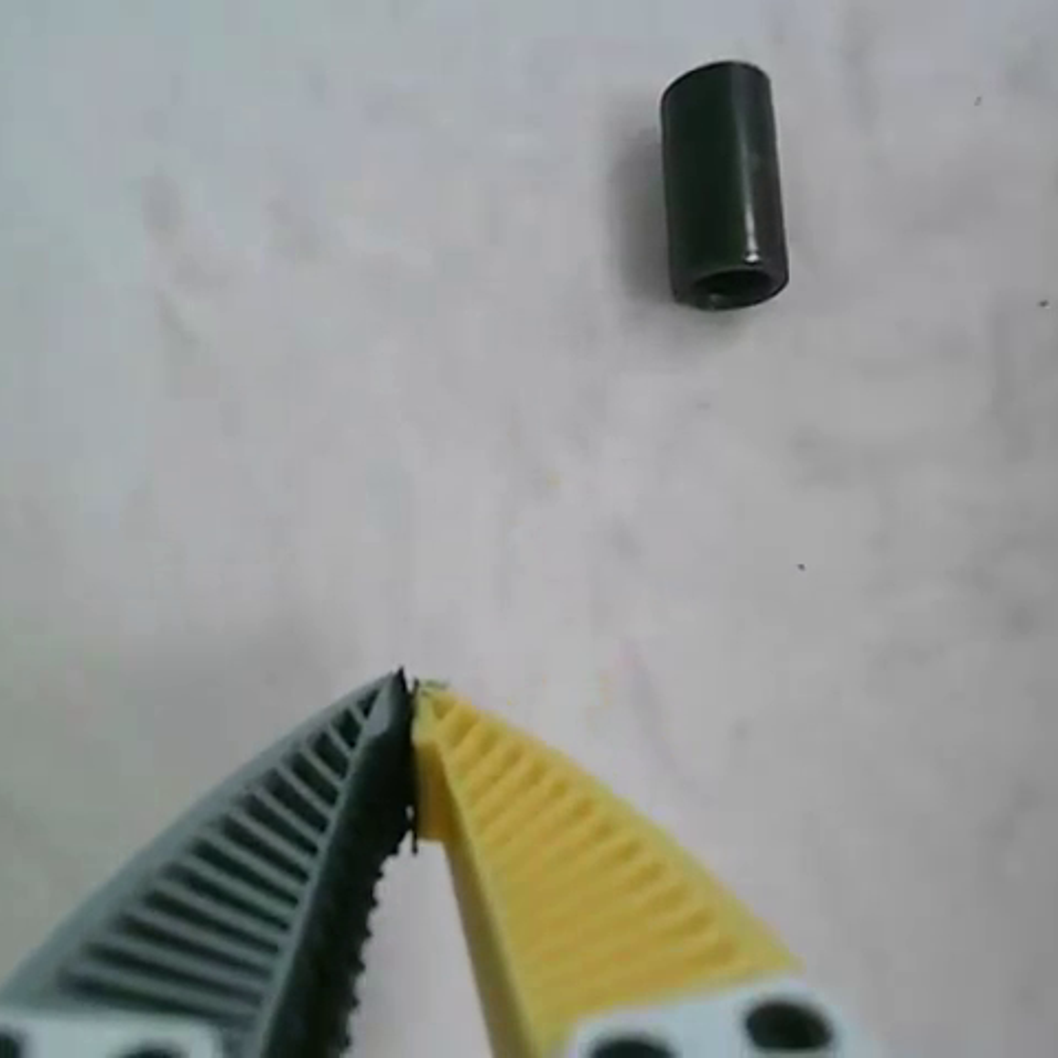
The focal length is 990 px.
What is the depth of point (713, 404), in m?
0.167
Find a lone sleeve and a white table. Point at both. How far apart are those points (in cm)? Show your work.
Lone sleeve: at (726, 181), depth ≈ 16.3 cm
White table: at (100, 331), depth ≈ 17.3 cm
Difference across the image ≈ 10.8 cm
Depth difference = 17.3 − 16.3 = 1.0 cm
Straight-line distance = √(difference across the image² + depth difference²) = √(10.8² + 1.0²) = 10.8 cm
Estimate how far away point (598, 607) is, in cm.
16.1
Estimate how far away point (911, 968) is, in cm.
14.8
